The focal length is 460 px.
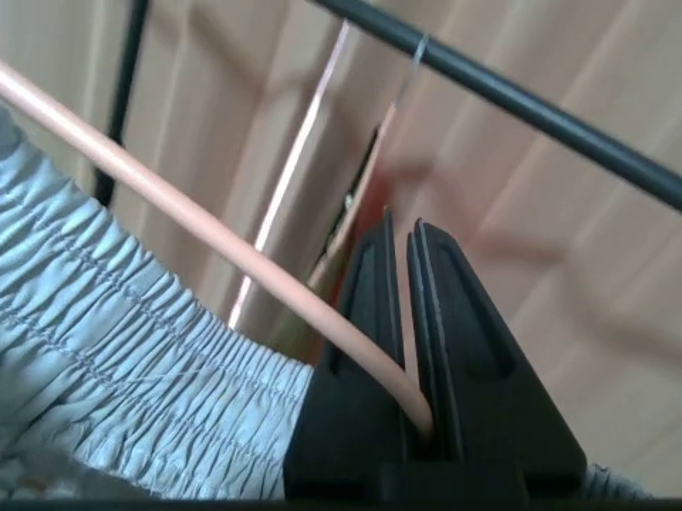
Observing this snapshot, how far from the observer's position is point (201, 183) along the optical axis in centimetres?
71.5

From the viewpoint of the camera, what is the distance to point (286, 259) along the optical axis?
0.710 meters

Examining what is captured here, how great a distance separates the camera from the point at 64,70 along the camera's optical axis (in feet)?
2.159

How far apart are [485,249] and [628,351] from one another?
212mm

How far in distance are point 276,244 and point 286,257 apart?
25mm

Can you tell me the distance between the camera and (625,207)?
1.521 feet

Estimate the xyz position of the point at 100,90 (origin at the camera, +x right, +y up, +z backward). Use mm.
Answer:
(-330, 228, -652)

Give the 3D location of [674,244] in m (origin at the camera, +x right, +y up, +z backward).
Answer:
(0.349, 0.011, -0.460)

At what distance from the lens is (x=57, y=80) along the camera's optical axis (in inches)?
26.47

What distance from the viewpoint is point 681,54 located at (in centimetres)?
38.5

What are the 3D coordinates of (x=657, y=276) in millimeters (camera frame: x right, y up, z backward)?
(346, -23, -482)

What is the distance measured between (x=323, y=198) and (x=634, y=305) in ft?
1.319

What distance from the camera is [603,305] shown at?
521mm

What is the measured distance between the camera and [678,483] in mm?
592

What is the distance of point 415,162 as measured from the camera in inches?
21.14
